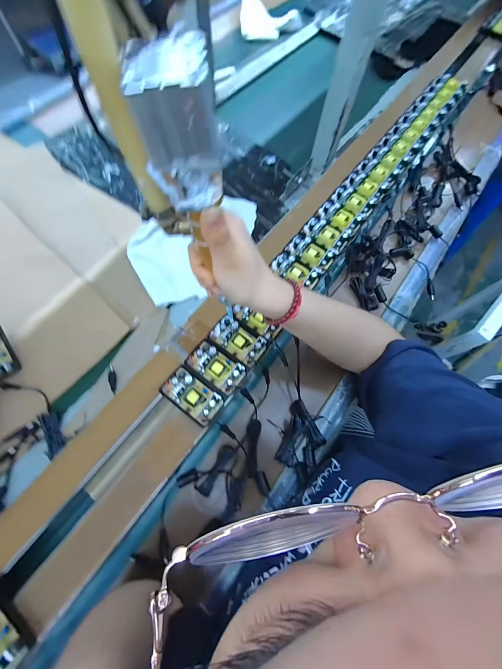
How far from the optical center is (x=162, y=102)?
0.125 meters

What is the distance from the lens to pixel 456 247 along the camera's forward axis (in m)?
1.255

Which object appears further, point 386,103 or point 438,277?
point 438,277

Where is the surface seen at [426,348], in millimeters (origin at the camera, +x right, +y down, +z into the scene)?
(219, 18, 333)

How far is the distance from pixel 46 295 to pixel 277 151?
0.599 metres

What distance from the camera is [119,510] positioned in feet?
1.089

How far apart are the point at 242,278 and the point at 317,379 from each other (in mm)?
387

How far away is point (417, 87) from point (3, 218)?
983mm

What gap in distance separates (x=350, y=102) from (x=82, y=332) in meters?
0.645

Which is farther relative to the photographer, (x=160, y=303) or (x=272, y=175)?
(x=272, y=175)

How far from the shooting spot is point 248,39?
31.98 inches

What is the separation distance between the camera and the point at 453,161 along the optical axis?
2.005 feet

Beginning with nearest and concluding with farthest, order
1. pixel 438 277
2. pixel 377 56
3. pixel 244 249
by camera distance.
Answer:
pixel 244 249, pixel 377 56, pixel 438 277

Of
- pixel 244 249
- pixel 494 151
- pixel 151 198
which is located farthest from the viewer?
pixel 494 151

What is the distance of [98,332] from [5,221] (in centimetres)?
27.1

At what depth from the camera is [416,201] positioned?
56.2cm

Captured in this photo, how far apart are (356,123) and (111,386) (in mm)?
834

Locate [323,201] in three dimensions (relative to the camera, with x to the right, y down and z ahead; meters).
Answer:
(0.134, -0.249, 0.496)

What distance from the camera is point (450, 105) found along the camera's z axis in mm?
604

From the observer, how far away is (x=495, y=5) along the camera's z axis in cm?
79.8

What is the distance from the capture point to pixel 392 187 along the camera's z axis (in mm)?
511

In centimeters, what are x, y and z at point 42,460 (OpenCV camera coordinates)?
(-27.7, 16.9, 35.5)

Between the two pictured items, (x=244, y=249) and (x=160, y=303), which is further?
(x=160, y=303)
